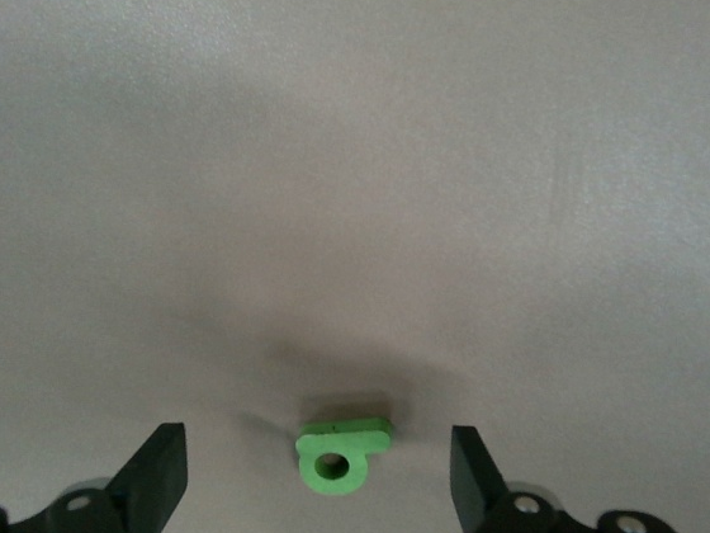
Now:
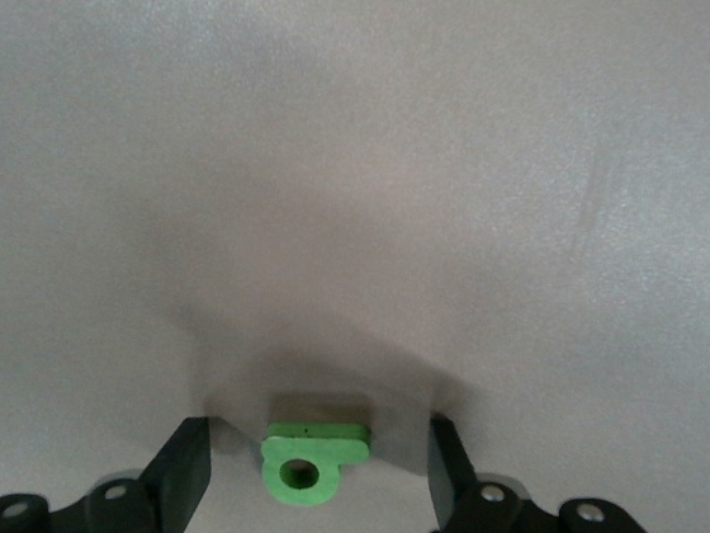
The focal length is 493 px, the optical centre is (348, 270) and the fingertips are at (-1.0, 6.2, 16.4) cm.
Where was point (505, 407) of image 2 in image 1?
[506, 389]
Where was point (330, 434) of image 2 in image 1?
[355, 428]
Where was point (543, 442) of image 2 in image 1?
[544, 417]
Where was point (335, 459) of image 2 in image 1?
[362, 450]
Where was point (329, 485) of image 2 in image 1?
[358, 474]
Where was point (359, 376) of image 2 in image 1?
[374, 374]
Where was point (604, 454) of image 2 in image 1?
[600, 423]
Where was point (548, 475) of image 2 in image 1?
[552, 446]
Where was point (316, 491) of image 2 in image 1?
[348, 480]
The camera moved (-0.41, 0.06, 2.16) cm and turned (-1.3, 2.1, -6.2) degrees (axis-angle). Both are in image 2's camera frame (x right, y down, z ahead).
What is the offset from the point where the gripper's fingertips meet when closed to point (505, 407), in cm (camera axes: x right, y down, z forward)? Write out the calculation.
Match in image 1: (506, 389)
Lens distortion: small
Without the rotation = (506, 389) rotated by (1.3, -2.1, 6.2) degrees = (473, 391)
Parallax in x = 473 - 505 = -32 px
Pixels from centre = 473 - 348 = 125 px
Depth = (focal length * move right - pixels from centre * move ahead) / parallax = (493 * (-0.41) - 125 * 2.16) / (-32) = (-202.13 - 270) / (-32) = -472.13 / (-32) = 14.8 cm
Right of the camera = (x - centre x) * depth / focal length = (505 - 348) * 14.8 / 493 = 4.7 cm
Down from the camera = (y - centre y) * depth / focal length = (407 - 270) * 14.8 / 493 = 4.1 cm
From the fingertips = (right, down, depth) - fingertips = (4.7, 4.1, 14.8) - (-1.0, 6.2, 16.4) = (5.7, -2.1, -1.6) cm
If I closed now, would that point be between the fingertips? no
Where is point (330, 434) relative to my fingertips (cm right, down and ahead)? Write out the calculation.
Match in image 1: (355, 428)
Lens distortion: small
Without the rotation = (355, 428) rotated by (1.3, -2.1, 6.2) degrees = (321, 415)
Parallax in y = 415 - 434 = -19 px
Pixels from centre = 415 - 270 = 145 px
Depth = (focal length * move down - pixels from centre * move ahead) / parallax = (493 * 0.06 - 145 * 2.16) / (-19) = (29.58 - 313.2) / (-19) = -283.62 / (-19) = 14.9 cm
Right of the camera = (x - centre x) * depth / focal length = (330 - 348) * 14.9 / 493 = -0.5 cm
Down from the camera = (y - centre y) * depth / focal length = (434 - 270) * 14.9 / 493 = 5.0 cm
From the fingertips = (right, down, depth) - fingertips = (-0.5, 5.0, 14.9) - (-1.0, 6.2, 16.4) = (0.5, -1.2, -1.5) cm
If I closed now, would that point be between the fingertips? maybe
